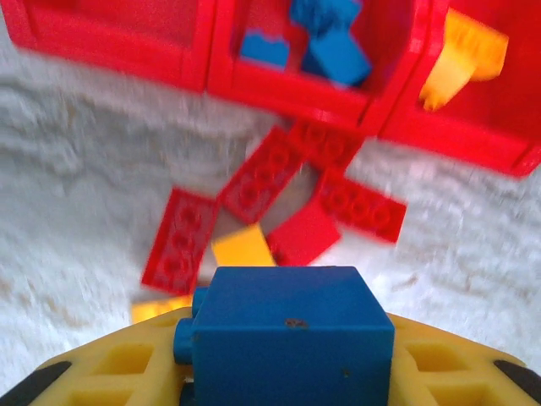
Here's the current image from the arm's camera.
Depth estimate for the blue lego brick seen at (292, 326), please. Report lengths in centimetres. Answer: 5.8
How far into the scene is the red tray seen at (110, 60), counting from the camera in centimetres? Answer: 20.7
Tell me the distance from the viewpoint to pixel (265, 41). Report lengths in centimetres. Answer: 22.4
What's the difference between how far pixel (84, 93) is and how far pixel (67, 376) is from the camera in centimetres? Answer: 17.5
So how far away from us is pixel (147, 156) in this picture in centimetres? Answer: 23.4
